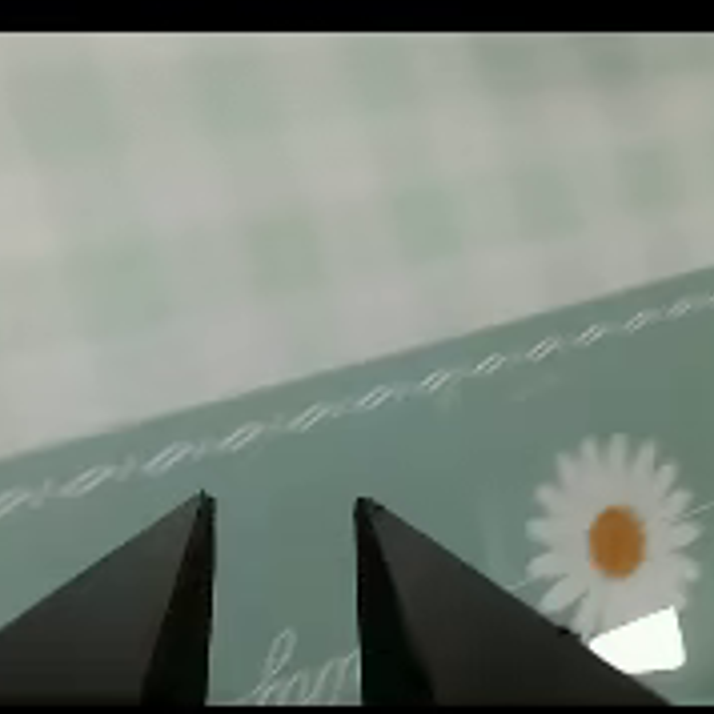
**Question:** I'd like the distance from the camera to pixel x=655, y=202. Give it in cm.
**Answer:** 53.6

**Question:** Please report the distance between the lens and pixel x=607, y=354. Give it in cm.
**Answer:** 50.4

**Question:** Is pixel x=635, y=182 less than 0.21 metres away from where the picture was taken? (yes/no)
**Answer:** no

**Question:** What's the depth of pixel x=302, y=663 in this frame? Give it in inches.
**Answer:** 16.0

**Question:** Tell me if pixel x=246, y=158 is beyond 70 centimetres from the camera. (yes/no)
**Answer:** no

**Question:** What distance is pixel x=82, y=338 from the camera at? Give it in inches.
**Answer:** 14.6

